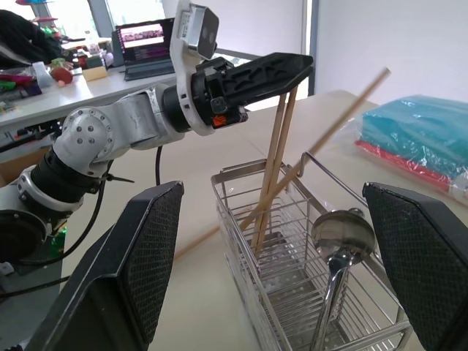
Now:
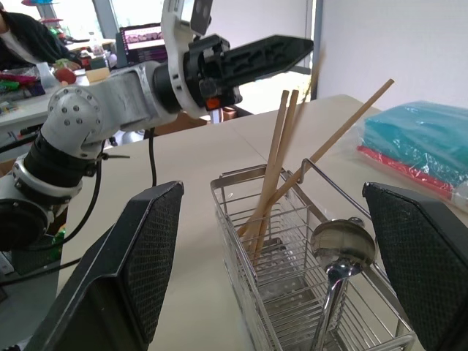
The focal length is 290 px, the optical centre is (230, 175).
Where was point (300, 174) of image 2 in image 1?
[300, 167]
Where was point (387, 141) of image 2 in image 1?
[385, 135]
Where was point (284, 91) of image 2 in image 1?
moved
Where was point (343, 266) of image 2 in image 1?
[344, 256]
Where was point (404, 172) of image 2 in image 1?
[402, 165]
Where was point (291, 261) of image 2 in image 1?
[291, 254]
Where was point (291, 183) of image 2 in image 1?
[291, 176]
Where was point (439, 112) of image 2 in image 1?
[435, 106]
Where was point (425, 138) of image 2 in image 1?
[423, 131]
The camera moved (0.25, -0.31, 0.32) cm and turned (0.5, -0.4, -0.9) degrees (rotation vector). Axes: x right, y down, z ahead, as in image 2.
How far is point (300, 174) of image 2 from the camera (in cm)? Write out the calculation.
Match in image 1: (300, 167)
Lens distortion: small
With the camera's turn undone = (300, 167) rotated by (-0.5, 0.4, 0.9) degrees = (302, 171)
Shift in y = 171 − 174 = -3 px, too small to triangulate
Estimated depth ≈ 26.4 cm
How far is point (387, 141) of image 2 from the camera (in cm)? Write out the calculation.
Match in image 1: (385, 135)
Lens distortion: small
With the camera's turn undone = (385, 135) rotated by (-0.5, 0.4, 0.9) degrees = (388, 140)
Shift in x = 388 − 387 = 1 px, too small to triangulate
Estimated depth ≈ 54.5 cm
